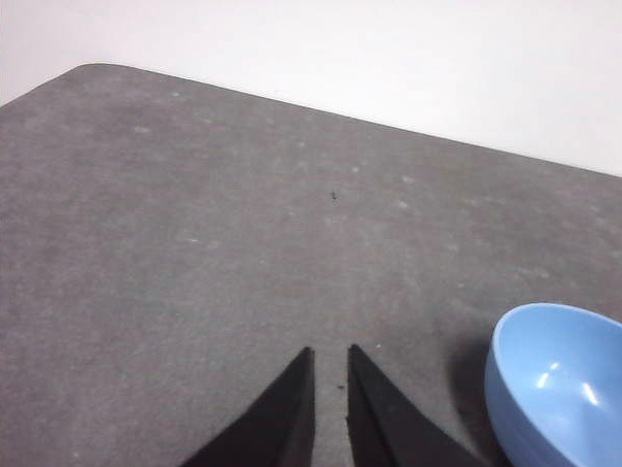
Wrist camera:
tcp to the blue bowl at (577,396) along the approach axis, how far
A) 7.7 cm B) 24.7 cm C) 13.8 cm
C)
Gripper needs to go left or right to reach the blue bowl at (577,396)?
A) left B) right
B)
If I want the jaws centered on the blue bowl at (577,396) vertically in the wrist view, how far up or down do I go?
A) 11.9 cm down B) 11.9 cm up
A)
